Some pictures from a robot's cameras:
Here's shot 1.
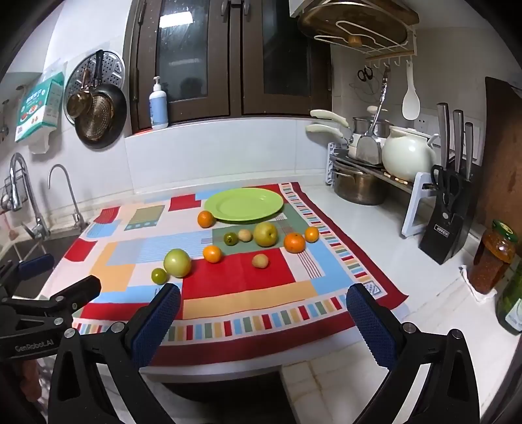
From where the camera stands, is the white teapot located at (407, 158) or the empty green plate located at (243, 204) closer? Going with the white teapot.
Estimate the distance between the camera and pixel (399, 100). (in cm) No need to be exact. I'd say 45 cm.
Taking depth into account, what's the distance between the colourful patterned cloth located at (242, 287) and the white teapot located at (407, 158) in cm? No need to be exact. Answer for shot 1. I'd say 45 cm.
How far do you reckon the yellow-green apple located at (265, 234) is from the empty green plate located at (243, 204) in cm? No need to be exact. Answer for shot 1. About 22 cm.
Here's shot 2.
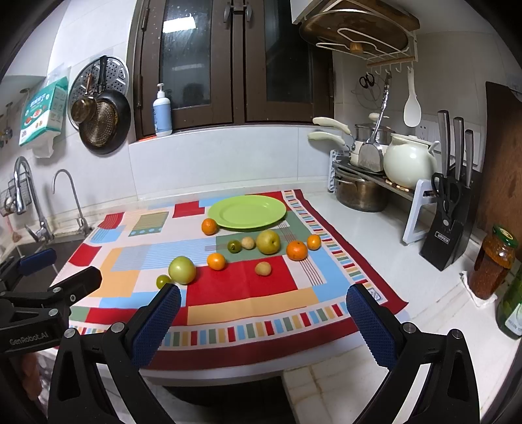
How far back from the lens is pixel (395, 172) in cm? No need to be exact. That's 41 cm.
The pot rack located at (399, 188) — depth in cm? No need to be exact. The pot rack located at (399, 188) sits about 41 cm away.
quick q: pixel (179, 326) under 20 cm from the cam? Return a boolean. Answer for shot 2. False
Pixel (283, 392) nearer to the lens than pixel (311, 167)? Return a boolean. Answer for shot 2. True
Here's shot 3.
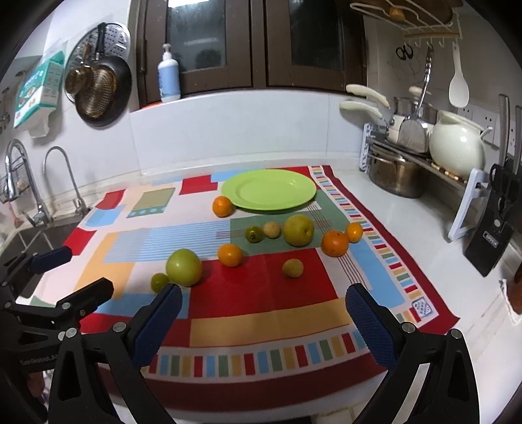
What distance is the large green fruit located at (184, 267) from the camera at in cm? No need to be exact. Close to 23 cm.
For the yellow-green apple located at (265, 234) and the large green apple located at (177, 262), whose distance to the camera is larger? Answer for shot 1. The more distant is the yellow-green apple.
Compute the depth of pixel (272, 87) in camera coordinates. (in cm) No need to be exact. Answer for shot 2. It's 61 cm away.
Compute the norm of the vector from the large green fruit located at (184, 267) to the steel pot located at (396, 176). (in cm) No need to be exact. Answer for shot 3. approx 53 cm
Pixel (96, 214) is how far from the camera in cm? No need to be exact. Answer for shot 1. Roughly 56 cm from the viewpoint.
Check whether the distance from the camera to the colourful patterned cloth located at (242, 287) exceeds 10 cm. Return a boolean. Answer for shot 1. True
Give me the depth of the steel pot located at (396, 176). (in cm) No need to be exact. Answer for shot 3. I'd estimate 44 cm.
